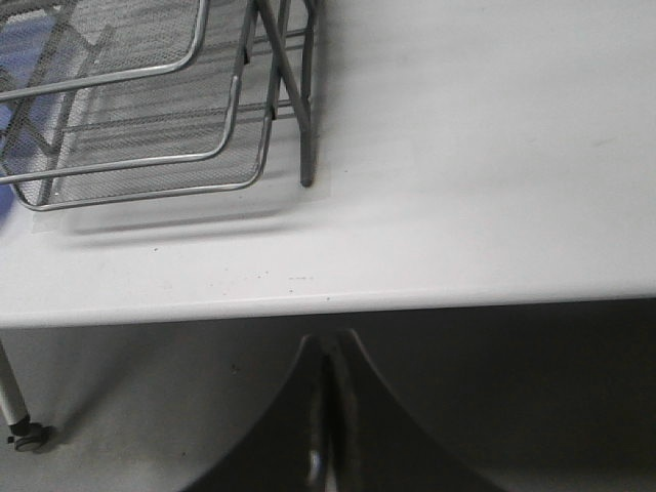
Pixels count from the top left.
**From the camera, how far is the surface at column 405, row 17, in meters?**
0.53

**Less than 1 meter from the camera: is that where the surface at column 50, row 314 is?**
Yes.

